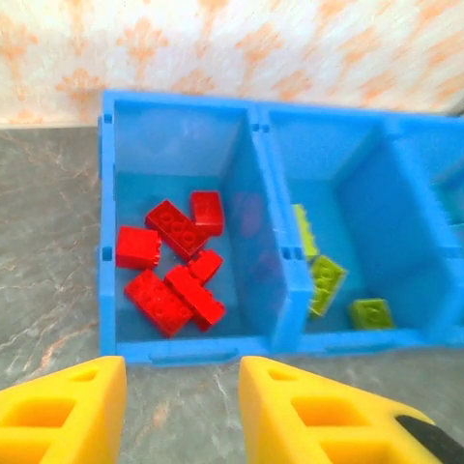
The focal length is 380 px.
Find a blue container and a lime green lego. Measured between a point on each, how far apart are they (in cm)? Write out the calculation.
Blue container: at (392, 188), depth: about 38.9 cm
Lime green lego: at (369, 313), depth: about 38.9 cm
Difference in the image plane: about 13.2 cm
Depth difference = 38.9 - 38.9 = 0.0 cm
Straight-line distance = sqrt(difference in the image plane^2 + depth difference^2) = sqrt(13.2^2 + 0.0^2) = 13.2 cm
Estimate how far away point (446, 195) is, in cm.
49.7
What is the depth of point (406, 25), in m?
0.482
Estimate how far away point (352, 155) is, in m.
0.452
